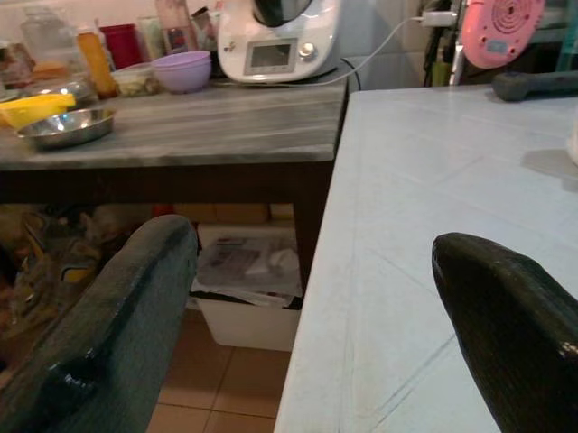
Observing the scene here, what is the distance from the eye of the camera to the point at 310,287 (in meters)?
0.236

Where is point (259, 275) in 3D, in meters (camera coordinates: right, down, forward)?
(-0.081, 0.155, 0.920)

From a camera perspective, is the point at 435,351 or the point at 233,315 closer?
the point at 435,351

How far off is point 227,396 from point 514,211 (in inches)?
33.67

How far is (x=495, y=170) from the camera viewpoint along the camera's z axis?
0.358 metres

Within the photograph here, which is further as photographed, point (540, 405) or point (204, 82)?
point (204, 82)

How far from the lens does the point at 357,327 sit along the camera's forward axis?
0.201 m

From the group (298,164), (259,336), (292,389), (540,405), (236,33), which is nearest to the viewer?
(540,405)

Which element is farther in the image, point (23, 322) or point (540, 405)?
point (23, 322)

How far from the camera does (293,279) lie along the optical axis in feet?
2.922

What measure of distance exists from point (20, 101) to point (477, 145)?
0.817 m

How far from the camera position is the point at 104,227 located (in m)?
1.213

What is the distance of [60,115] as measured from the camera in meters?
0.671

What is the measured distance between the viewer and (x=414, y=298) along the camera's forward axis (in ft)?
0.712

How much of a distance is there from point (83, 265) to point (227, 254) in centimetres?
51.6

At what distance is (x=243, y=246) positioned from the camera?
103.8 cm

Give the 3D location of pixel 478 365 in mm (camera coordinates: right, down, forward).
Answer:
(41, 33, 78)

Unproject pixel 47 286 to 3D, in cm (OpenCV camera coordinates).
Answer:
(-77.7, 23.0, 114.8)

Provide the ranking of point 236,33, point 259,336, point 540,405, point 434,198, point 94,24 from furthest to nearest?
point 94,24 > point 259,336 > point 236,33 > point 434,198 > point 540,405

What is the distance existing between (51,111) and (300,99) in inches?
18.31

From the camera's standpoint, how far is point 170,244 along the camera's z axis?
8.2cm

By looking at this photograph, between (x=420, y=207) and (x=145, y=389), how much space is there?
283 mm

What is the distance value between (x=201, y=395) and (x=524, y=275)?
101.1 centimetres
